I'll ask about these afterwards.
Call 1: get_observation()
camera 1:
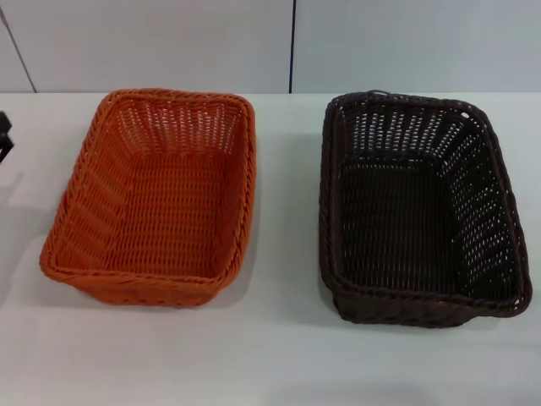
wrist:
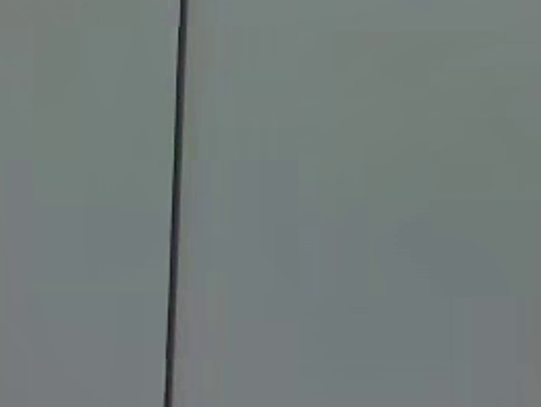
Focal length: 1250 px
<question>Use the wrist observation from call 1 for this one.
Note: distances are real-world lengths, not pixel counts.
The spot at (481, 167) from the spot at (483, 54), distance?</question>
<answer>0.048 meters</answer>
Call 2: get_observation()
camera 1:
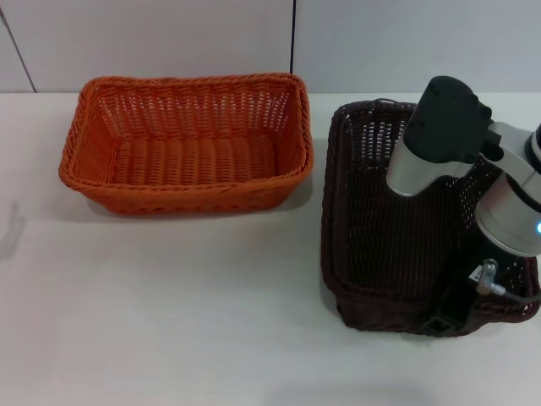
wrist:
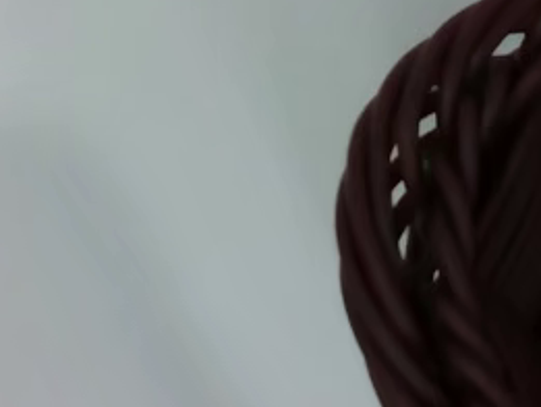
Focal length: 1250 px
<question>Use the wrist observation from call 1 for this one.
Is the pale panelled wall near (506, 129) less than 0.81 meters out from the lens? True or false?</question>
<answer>true</answer>
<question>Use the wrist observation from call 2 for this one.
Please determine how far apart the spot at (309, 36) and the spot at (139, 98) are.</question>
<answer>0.042 meters</answer>
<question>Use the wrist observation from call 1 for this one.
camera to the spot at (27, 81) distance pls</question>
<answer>0.509 meters</answer>
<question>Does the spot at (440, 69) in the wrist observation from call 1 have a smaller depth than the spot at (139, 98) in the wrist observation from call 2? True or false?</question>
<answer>false</answer>
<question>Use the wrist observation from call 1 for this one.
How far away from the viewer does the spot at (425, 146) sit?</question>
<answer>0.525 meters</answer>
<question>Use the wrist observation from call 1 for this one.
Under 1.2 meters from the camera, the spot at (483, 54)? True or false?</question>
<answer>true</answer>
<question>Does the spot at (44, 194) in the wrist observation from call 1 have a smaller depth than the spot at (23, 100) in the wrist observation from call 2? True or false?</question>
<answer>false</answer>
